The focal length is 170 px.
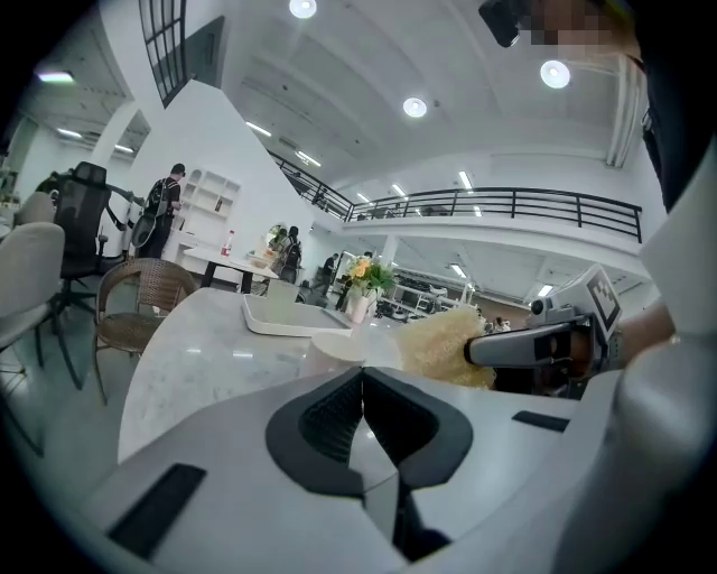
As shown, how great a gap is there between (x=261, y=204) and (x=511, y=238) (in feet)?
14.882

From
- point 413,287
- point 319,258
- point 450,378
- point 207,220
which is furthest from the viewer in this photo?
point 319,258

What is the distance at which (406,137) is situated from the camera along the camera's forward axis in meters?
3.310

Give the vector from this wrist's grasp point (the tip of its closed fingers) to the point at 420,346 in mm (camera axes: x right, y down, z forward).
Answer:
(45, 0, 28)

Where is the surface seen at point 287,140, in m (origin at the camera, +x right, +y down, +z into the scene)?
(-2.295, -4.638, 4.181)

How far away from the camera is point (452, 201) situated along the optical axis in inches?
133.85

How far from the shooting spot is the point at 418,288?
353.9 centimetres

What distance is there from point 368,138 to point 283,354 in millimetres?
5386

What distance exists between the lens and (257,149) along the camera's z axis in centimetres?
238.6

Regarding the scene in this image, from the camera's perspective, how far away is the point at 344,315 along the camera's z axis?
0.802m

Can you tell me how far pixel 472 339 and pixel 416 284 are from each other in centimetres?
369.6

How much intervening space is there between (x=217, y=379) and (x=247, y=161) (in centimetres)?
371.7

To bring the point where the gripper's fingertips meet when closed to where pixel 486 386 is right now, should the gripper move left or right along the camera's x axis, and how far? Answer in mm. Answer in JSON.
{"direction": "right", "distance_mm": 110}

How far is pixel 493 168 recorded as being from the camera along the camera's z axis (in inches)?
108.54

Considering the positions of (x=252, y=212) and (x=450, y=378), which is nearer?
(x=450, y=378)

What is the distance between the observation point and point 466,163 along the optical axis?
10.055 ft

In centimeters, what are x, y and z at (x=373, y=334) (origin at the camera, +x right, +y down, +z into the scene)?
(5.8, 19.8, 66.7)

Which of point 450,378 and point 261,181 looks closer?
point 450,378

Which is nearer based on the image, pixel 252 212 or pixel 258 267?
pixel 258 267

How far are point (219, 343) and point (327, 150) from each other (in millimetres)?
6104

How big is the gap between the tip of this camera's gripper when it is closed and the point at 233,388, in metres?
0.199

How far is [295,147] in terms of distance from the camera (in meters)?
4.381

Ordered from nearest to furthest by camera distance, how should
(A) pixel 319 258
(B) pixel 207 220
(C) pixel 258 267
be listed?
1. (C) pixel 258 267
2. (B) pixel 207 220
3. (A) pixel 319 258

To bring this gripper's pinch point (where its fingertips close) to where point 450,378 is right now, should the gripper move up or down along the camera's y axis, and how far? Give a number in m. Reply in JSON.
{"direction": "down", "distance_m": 0.027}

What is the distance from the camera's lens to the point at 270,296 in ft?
1.263

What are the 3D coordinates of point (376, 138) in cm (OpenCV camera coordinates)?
(46.7, -390.6, 363.8)

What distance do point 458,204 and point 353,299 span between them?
3.685m
